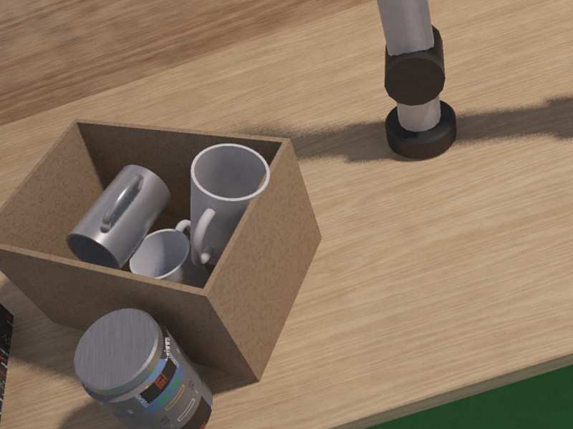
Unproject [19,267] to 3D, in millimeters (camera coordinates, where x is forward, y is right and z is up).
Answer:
(649, -288, -57)

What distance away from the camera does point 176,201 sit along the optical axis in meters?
0.81

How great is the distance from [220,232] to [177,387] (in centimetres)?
15.6

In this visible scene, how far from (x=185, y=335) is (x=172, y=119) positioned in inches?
18.80

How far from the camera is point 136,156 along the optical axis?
75.7 cm

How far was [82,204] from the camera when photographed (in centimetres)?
77.7

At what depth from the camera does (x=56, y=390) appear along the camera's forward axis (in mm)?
701

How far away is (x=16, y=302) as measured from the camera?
0.81m

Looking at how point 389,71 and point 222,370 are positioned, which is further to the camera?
point 389,71

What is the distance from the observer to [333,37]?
1.04m

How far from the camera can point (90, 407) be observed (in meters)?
0.67

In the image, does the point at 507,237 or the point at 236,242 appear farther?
the point at 507,237

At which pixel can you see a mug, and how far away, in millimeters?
(225, 181), 662 millimeters

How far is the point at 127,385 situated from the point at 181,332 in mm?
107

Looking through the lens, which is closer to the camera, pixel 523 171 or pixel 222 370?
pixel 222 370

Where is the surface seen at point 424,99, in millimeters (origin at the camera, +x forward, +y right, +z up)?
(730, 168, 140)

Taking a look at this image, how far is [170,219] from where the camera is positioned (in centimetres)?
83.6
